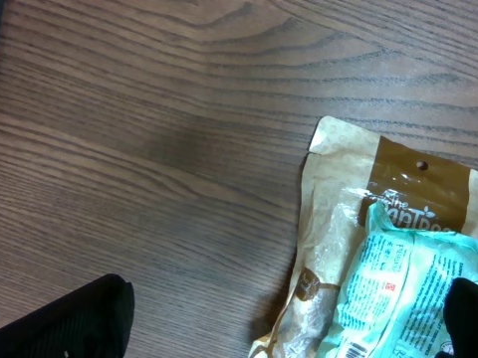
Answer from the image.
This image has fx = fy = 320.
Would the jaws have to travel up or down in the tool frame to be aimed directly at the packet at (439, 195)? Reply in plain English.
Shift down.
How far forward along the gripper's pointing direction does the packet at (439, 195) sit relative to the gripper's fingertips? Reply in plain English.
I'd say 11.7 cm.
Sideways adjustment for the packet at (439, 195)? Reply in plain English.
Something like 10.4 cm to the right.
